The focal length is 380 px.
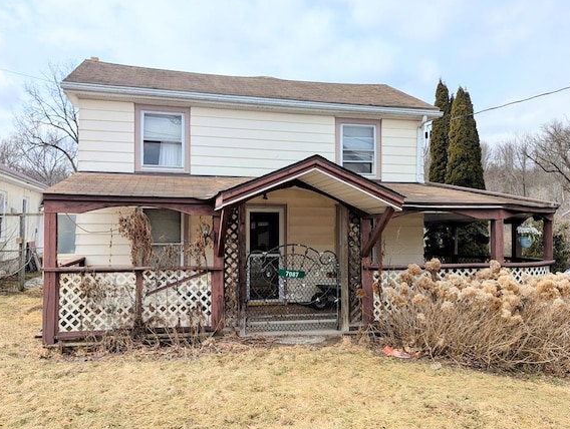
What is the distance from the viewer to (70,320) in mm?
6231

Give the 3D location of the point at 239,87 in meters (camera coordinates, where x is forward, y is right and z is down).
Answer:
(9.71, -1.18, -3.26)

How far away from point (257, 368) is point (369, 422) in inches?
75.8

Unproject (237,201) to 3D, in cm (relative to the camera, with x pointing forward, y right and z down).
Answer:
(587, -74, -19)

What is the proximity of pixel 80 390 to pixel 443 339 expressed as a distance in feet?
16.2

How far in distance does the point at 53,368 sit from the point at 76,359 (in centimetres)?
41

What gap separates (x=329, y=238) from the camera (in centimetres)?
951

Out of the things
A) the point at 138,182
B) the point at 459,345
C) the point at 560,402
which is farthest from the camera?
the point at 138,182

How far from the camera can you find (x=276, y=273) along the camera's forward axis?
7.28 m

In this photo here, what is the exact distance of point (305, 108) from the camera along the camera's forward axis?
9170mm

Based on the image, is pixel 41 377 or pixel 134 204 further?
pixel 134 204

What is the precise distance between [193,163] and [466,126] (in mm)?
12460

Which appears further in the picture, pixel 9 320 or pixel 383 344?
pixel 9 320

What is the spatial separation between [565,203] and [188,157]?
24.0 m

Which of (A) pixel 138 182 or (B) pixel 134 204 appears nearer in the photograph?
(B) pixel 134 204

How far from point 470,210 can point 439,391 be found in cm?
397

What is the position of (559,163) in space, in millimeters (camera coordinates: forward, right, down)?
(24669, 17719, -3272)

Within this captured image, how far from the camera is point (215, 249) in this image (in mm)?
6469

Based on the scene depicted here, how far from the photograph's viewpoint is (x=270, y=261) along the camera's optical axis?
7.40 metres

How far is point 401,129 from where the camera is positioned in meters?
9.80

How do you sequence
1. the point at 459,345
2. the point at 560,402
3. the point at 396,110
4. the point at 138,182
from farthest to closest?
the point at 396,110 → the point at 138,182 → the point at 459,345 → the point at 560,402

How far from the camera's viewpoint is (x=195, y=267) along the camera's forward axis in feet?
21.3

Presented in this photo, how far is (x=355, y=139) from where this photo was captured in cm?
968
